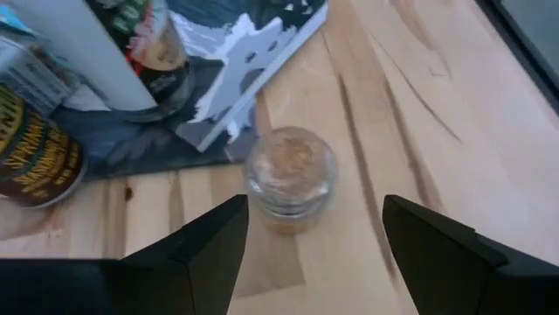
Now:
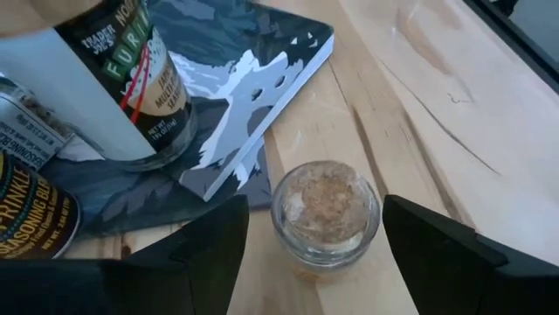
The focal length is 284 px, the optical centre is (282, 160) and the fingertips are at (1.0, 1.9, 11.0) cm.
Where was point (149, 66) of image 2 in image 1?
[152, 23]
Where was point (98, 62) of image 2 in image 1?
[107, 17]
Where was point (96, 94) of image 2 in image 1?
[105, 46]
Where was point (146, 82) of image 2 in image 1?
[149, 38]
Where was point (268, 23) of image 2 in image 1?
out of view
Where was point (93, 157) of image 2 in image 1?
[97, 108]
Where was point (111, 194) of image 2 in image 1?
[115, 142]
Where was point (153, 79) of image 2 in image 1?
[155, 35]
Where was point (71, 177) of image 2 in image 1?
[77, 124]
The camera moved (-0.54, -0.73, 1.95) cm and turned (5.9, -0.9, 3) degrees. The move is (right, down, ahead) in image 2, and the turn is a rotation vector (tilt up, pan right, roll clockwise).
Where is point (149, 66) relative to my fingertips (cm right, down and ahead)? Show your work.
In image 1: (152, 23)
Lens distortion: small
Without the rotation = (152, 23) rotated by (-5.9, 0.9, -3) degrees = (157, 65)
Disparity in x = 157 − 149 = 8 px, too small to triangulate
Depth ≈ 11.6 cm
Right of the camera = (x − centre x) × depth ÷ focal length = (149 − 282) × 11.6 ÷ 284 = -5.4 cm
Down from the camera = (y − centre y) × depth ÷ focal length = (66 − 160) × 11.6 ÷ 284 = -3.8 cm
Offset = (right, down, depth) − fingertips = (-5.4, -3.8, 11.6) − (1.0, 1.9, 11.0) = (-6.4, -5.7, 0.6) cm
Between the fingers? no
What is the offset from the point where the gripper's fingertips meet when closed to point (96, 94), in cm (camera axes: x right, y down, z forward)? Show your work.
In image 1: (105, 46)
Lens distortion: small
Without the rotation = (105, 46) rotated by (-5.9, 0.9, -3) degrees = (112, 88)
Disparity in x = 112 − 96 = 16 px
Pixels from centre = 112 − 282 = -170 px
Depth = (focal length × move right − pixels from centre × move ahead) ÷ disparity = (284 × (-0.54) − (-170) × 1.95) ÷ 16 = (-153.36 − (-331.5)) ÷ 16 = 178.14 ÷ 16 = 11.1 cm
Right of the camera = (x − centre x) × depth ÷ focal length = (96 − 282) × 11.1 ÷ 284 = -7.3 cm
Down from the camera = (y − centre y) × depth ÷ focal length = (94 − 160) × 11.1 ÷ 284 = -2.6 cm
Offset = (right, down, depth) − fingertips = (-7.3, -2.6, 11.1) − (1.0, 1.9, 11.0) = (-8.3, -4.5, 0.1) cm
Between the fingers? no
